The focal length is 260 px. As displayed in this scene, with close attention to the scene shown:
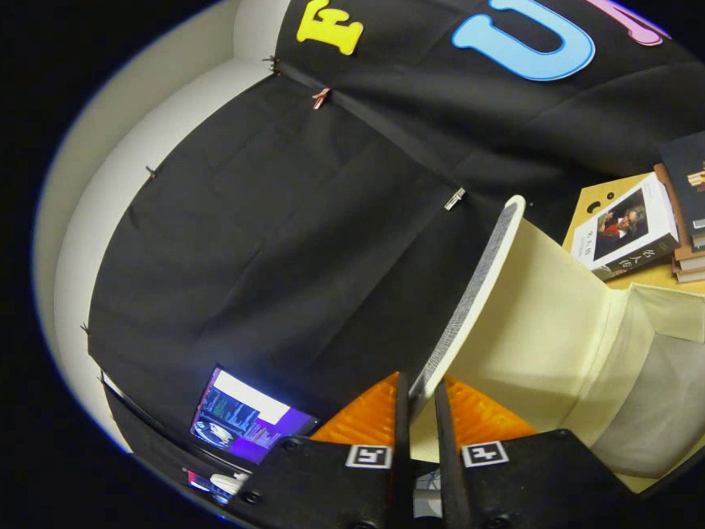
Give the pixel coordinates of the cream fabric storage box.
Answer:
(671, 370)

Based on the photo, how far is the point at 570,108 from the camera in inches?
14.41

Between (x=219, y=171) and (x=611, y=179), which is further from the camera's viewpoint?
(x=219, y=171)

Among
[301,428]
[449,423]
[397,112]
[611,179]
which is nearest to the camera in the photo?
[449,423]

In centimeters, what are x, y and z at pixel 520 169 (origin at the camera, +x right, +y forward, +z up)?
(50.0, 64.8, 35.2)

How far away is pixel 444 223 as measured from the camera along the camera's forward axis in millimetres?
880

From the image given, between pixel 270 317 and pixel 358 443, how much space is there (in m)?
0.824

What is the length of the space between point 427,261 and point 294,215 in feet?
1.609

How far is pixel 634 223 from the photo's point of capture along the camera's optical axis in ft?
0.752

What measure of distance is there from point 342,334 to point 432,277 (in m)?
0.372

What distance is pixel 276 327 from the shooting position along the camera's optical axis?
83.5cm

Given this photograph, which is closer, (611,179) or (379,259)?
(611,179)

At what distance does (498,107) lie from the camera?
529mm

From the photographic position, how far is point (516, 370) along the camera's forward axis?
0.147 metres

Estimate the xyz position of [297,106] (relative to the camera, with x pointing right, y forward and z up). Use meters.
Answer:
(-0.300, 0.966, 0.791)

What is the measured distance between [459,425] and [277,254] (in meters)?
0.844

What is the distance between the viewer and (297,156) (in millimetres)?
931

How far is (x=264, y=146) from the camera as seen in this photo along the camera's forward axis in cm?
93.8
